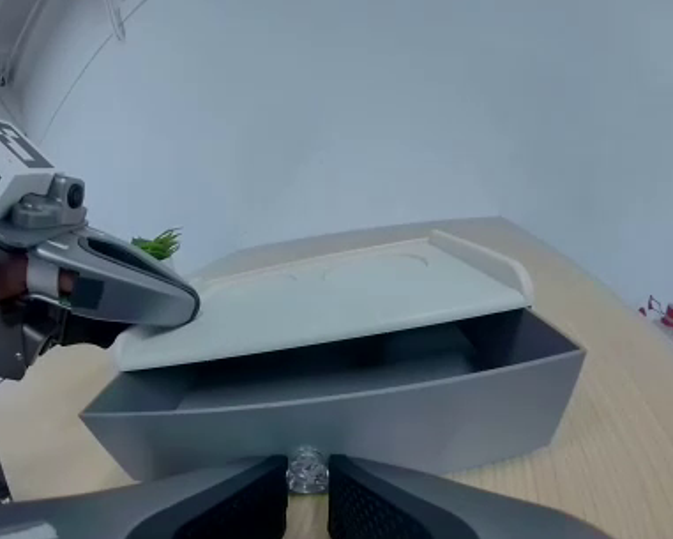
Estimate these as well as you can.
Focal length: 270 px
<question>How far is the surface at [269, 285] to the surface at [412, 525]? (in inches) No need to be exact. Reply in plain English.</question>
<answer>Estimated: 7 inches.</answer>
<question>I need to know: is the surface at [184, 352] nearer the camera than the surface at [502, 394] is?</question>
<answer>No.</answer>
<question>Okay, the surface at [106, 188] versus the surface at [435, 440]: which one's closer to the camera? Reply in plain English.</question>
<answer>I'd say the surface at [435, 440].</answer>
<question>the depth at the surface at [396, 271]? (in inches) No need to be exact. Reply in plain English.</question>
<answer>Estimated at 7 inches.</answer>
